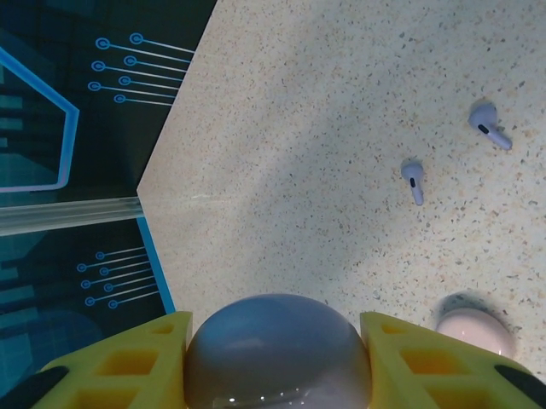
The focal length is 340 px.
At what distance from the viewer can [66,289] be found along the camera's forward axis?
647 millimetres

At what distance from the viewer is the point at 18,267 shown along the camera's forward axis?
2.046 ft

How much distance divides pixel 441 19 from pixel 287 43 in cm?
16.3

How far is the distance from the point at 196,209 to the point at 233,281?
0.14 meters

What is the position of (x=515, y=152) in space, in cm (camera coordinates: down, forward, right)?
(-3.6, 21.3, 15.6)

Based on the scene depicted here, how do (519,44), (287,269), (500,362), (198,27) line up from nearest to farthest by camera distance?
1. (500,362)
2. (519,44)
3. (287,269)
4. (198,27)

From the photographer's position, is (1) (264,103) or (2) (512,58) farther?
(1) (264,103)

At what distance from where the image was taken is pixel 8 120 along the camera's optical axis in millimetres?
477

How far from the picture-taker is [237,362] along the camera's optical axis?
76mm

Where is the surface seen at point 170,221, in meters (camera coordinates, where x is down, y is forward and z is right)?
(0.027, 0.634, -0.198)

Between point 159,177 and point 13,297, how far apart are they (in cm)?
33.7

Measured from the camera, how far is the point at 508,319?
0.23m

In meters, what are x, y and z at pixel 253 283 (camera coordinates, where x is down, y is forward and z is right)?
(0.101, 0.448, -0.027)

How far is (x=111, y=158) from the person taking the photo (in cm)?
63.8

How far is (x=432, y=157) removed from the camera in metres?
0.25

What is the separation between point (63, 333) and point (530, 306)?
2.296 feet

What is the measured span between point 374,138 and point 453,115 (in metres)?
0.07

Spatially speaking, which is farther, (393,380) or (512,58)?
(512,58)

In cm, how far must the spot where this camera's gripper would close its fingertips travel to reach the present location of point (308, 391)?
2.0

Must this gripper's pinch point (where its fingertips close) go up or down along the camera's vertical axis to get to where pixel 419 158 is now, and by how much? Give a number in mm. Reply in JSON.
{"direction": "up", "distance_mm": 74}

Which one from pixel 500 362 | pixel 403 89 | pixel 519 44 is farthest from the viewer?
pixel 403 89

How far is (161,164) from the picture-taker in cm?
63.3

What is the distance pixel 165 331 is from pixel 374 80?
26.9 cm

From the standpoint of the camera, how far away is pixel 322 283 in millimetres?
354

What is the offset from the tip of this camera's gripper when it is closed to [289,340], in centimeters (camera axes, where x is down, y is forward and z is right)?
(-0.4, -1.7, 0.2)

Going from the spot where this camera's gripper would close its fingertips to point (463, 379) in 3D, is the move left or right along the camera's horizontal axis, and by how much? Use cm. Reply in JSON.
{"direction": "right", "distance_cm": 3.2}

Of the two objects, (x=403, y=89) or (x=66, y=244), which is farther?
(x=66, y=244)
